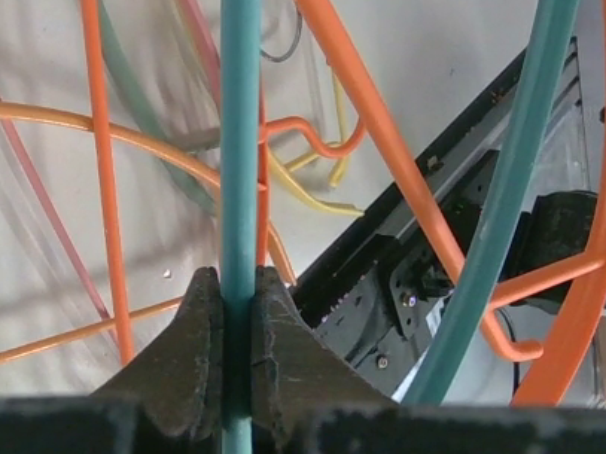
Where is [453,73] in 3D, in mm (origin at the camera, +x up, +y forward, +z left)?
(132, 555, -127)

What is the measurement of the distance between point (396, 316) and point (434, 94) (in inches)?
7.25

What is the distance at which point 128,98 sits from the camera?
1.041ft

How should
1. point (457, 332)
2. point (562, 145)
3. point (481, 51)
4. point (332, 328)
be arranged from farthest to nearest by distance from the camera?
point (562, 145)
point (481, 51)
point (332, 328)
point (457, 332)

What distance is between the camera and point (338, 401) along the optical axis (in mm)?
79

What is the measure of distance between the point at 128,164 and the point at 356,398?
26.9 centimetres

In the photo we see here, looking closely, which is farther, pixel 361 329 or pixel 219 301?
pixel 361 329

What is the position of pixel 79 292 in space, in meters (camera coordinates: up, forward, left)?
(-0.033, 0.316, 0.113)

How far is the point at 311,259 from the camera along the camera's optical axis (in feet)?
1.475

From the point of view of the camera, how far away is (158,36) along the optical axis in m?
0.326

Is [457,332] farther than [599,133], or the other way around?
[599,133]

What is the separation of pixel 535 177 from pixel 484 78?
6.02 inches

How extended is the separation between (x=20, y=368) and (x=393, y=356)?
0.320 m

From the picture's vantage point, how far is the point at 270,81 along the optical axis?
39.1 cm

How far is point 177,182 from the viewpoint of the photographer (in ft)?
1.144

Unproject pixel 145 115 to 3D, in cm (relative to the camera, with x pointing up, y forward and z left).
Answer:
(5.8, 32.5, 8.2)

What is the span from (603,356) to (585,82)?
1.324 feet

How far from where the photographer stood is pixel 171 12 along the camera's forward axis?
32.9 cm

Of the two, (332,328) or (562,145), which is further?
(562,145)

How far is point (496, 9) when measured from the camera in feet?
1.947

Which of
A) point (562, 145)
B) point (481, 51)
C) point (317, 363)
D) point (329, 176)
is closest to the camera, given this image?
point (317, 363)

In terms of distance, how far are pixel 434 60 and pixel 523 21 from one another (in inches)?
6.64

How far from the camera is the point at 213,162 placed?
1.205 ft
